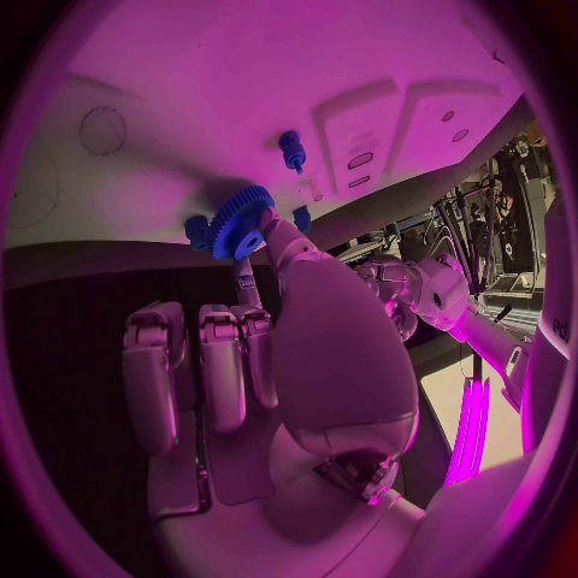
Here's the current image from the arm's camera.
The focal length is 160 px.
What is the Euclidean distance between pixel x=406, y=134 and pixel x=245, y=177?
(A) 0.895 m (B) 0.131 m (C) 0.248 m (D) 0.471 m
B
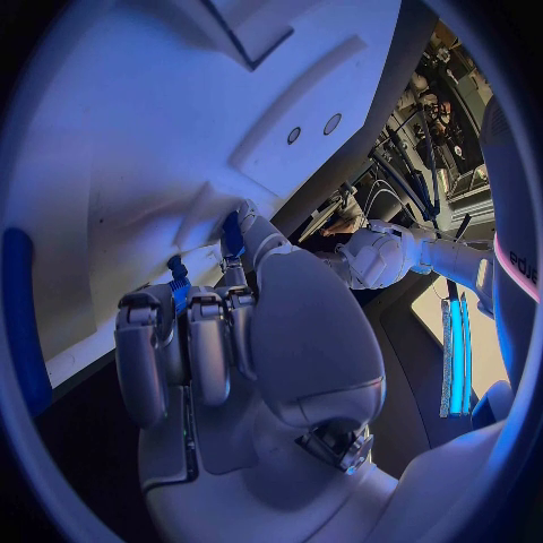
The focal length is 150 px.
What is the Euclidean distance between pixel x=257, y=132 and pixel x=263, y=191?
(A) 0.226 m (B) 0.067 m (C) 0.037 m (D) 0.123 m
B
